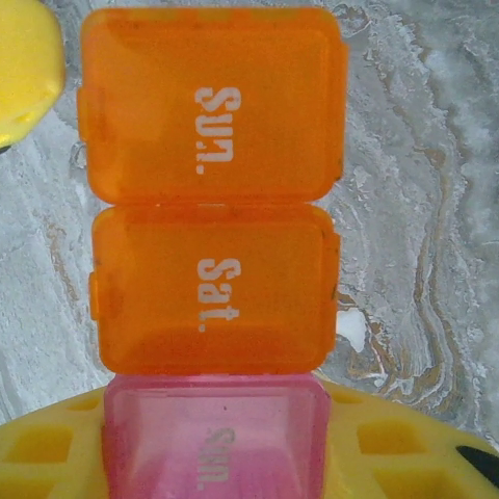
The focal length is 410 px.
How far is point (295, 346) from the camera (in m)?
0.067
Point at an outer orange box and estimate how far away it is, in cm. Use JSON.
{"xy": [208, 104], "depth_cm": 6.1}
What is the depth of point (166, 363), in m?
0.068
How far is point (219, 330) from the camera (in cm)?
6.7
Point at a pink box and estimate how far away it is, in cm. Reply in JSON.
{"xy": [193, 437], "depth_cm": 7.0}
